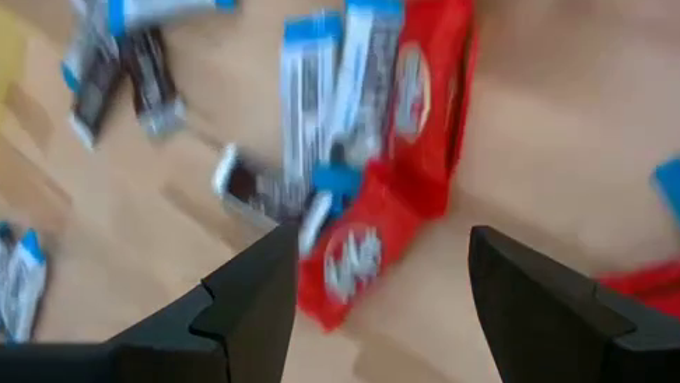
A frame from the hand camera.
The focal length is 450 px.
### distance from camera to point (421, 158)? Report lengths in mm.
181 mm

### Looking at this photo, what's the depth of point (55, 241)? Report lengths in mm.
338 mm

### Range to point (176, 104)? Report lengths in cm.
26.8 cm

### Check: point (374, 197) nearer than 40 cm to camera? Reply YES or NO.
YES

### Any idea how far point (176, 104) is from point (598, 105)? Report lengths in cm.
22.0 cm

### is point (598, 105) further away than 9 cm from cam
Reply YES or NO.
YES

